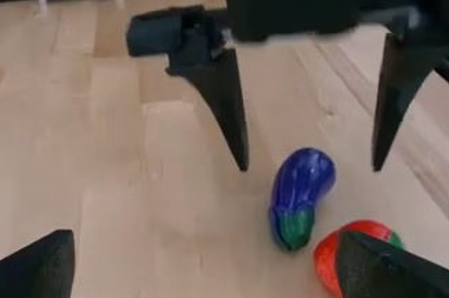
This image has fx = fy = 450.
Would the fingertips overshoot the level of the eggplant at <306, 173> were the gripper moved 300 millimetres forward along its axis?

Yes.

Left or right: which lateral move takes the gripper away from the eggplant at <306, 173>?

left

